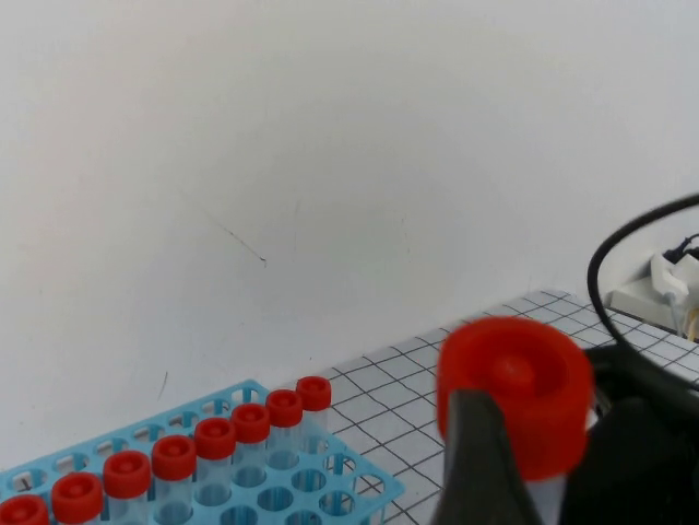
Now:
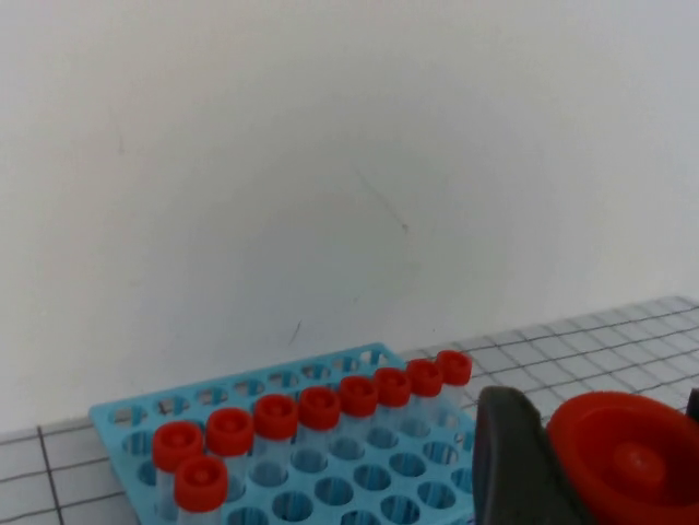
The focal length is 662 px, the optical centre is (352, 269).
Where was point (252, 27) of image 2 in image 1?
[62, 88]
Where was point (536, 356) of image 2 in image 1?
[412, 367]
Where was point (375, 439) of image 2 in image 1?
[244, 477]
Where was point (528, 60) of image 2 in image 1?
[353, 92]
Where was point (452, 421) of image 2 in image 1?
[322, 446]
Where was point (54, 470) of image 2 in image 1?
out of view
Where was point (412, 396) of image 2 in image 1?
[272, 428]
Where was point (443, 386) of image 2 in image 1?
[304, 414]
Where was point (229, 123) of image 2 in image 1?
[52, 183]
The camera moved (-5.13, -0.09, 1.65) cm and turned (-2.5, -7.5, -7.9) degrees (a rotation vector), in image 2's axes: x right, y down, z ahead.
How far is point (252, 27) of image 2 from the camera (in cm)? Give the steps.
Match in image 1: (62, 88)
Lens distortion: small
Without the rotation = (62, 88) rotated by (2.5, 7.5, 7.9) degrees = (185, 34)
Parallax in x = 185 − 252 = -67 px
Pixels from centre = 185 − 352 = -167 px
Depth = (focal length × move right − pixels from centre × move ahead) / parallax = (662 × (-5.13) − (-167) × 1.65) / (-67) = (-3396.06 − (-275.55)) / (-67) = -3120.51 / (-67) = 46.6 cm
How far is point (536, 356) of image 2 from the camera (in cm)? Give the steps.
Match in image 1: (412, 367)
Lens distortion: small
Without the rotation = (412, 367) rotated by (2.5, 7.5, 7.9) degrees = (488, 353)
Parallax in x = 488 − 536 = -48 px
Pixels from centre = 488 − 352 = 136 px
Depth = (focal length × move right − pixels from centre × move ahead) / parallax = (662 × (-5.13) − 136 × 1.65) / (-48) = (-3396.06 − 224.4) / (-48) = -3620.46 / (-48) = 75.4 cm
